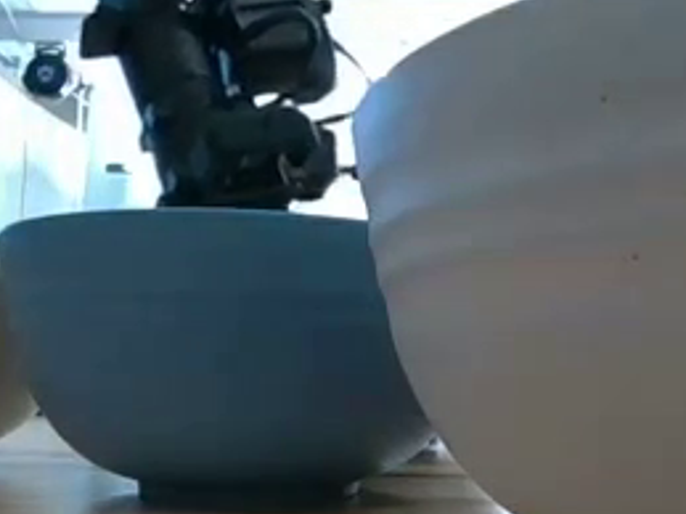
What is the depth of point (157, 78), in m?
0.510
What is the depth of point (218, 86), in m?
0.525
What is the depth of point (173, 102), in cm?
50.7
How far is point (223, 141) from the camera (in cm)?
43.4
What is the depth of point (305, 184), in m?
0.562
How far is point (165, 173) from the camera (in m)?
0.504
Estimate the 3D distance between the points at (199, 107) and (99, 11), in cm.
8.4
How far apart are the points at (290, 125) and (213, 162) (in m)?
0.046
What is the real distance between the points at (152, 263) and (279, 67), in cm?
15.0
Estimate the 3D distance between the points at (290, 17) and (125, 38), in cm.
10.3
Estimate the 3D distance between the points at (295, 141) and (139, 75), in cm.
13.0
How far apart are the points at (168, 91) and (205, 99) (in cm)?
2.1
